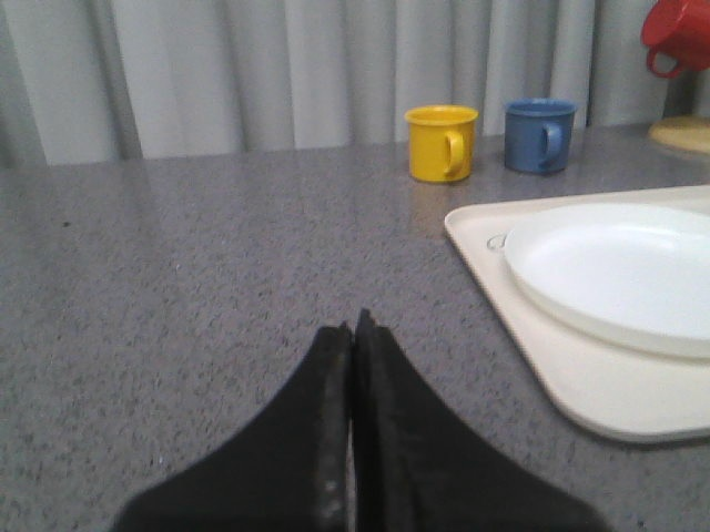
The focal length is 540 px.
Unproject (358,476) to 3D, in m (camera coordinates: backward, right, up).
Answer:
(-0.091, 0.000, -0.039)

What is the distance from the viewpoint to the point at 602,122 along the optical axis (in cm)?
76.5

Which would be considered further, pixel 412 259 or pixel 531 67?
pixel 531 67

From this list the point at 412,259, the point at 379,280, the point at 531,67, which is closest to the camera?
the point at 379,280

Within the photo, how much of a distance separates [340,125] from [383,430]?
66.7cm

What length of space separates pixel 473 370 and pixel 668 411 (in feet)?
0.304

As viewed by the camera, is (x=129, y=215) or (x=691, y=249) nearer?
(x=691, y=249)

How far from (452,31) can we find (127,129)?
43.8 cm

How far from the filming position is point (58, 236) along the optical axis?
1.599ft

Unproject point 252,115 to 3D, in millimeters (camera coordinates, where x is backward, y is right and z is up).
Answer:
(-718, -137, 166)

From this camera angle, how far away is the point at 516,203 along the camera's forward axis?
0.475 meters

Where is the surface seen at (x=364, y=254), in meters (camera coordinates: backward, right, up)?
(-0.428, 0.007, -0.010)

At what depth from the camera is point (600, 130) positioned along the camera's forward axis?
730 millimetres

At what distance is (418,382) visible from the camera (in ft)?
0.293

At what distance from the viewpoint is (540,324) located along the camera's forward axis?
12.95 inches

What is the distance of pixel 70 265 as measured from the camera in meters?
0.434

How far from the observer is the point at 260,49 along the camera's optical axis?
0.687m

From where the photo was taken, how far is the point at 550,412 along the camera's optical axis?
0.266m

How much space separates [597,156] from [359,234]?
0.330m

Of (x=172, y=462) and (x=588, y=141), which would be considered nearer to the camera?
(x=172, y=462)

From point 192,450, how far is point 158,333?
0.108 meters

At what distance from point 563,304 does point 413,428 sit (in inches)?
10.40

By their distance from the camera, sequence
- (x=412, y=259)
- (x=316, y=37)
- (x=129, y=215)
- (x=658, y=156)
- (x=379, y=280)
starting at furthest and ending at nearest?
1. (x=316, y=37)
2. (x=658, y=156)
3. (x=129, y=215)
4. (x=412, y=259)
5. (x=379, y=280)
